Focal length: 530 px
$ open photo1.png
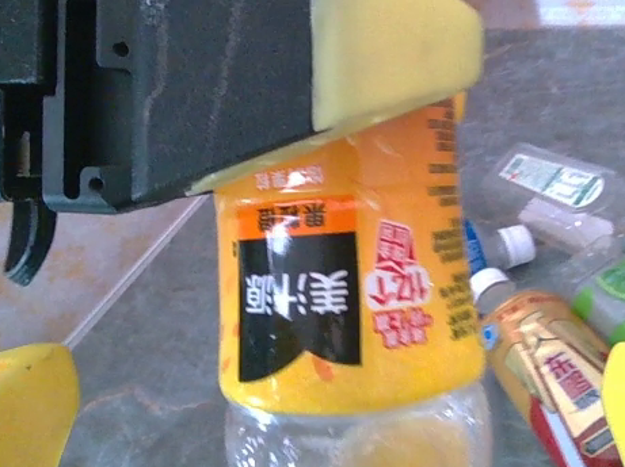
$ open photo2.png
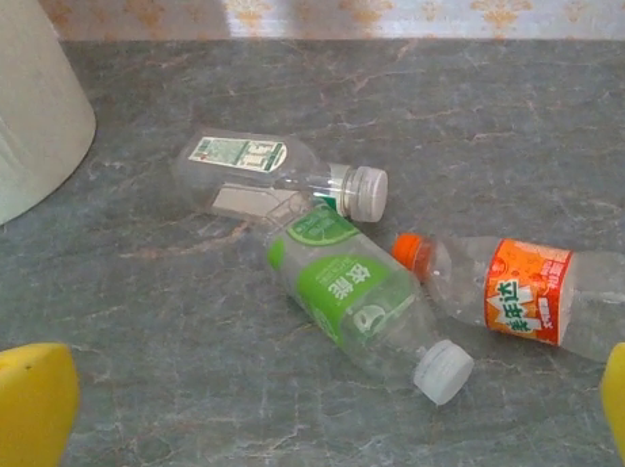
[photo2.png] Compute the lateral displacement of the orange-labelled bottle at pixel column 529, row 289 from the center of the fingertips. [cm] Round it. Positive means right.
11

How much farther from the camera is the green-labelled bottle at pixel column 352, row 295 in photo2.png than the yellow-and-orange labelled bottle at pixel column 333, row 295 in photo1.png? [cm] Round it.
20

